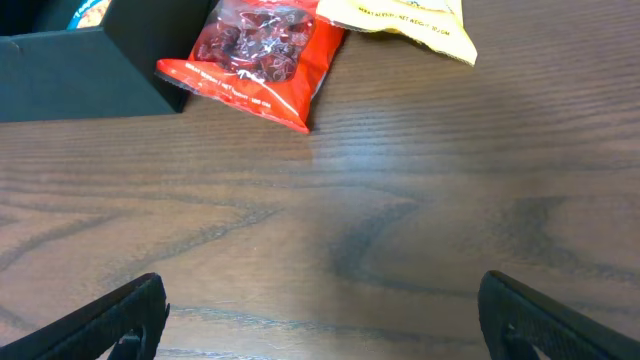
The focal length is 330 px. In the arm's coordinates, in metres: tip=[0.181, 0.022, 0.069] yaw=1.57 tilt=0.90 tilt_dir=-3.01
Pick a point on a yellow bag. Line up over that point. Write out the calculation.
Yellow bag: at (425, 19)
Where the gripper would land: (344, 315)
Gap right in the picture ≈ 0.062 m
Gap up in the picture ≈ 0.175 m
Picture right, in the arm's axes = (cos(yaw), sin(yaw)) = (cos(1.57), sin(1.57)) = (0.001, 1.000)
Picture up, in the arm's axes = (-sin(yaw), cos(yaw)) = (-1.000, 0.001)
Move = gap right · picture right + gap up · picture up = 0.062 · (0.001, 1.000) + 0.175 · (-1.000, 0.001) = (-0.175, 0.062) m
New position = tip + move = (0.181, 0.022) + (-0.175, 0.062) = (0.006, 0.084) m
Distance to move = √((-0.175)² + 0.062²) = 0.186 m
Lined up before the move (within 0.02 m)? 0.186 ≥ 0.02, so no
